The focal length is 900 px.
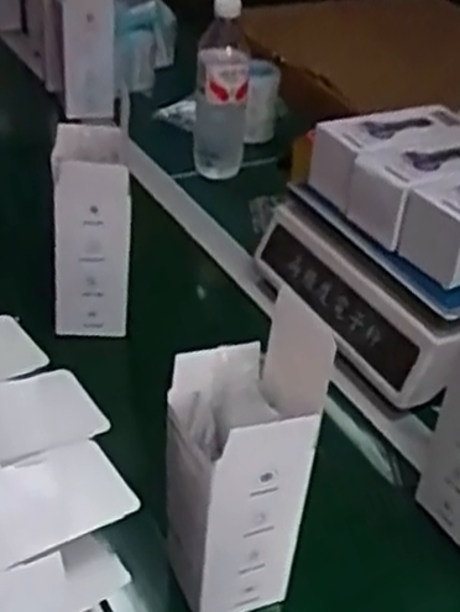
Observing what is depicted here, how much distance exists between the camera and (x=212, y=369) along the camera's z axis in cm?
59.5

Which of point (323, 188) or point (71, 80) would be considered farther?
point (71, 80)

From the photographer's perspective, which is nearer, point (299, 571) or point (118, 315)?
point (118, 315)

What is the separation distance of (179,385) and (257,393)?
0.061 metres

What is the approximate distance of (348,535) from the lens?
3.306ft

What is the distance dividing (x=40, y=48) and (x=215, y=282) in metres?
0.451

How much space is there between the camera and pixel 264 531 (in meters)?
0.604

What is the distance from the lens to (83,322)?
900mm

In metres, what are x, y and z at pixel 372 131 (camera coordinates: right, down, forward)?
(0.144, -0.175, 0.918)

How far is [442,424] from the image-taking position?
69.4 cm

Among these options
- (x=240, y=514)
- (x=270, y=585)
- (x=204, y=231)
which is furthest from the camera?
(x=204, y=231)

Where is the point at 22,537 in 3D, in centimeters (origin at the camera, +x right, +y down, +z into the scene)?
(-11.7, 13.0, 49.9)

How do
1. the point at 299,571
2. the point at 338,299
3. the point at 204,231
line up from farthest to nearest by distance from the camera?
the point at 204,231 → the point at 299,571 → the point at 338,299

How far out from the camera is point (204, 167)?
1198 mm

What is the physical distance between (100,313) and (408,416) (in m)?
0.318

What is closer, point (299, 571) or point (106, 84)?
point (299, 571)

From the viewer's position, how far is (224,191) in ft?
4.203

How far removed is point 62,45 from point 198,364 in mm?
875

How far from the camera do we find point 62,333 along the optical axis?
0.893 m

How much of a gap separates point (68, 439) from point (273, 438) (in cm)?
13.4

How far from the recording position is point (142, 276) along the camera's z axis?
132.9 centimetres

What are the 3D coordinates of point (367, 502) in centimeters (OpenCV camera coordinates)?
(15.5, 22.1, 99.2)

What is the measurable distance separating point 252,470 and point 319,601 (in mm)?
544
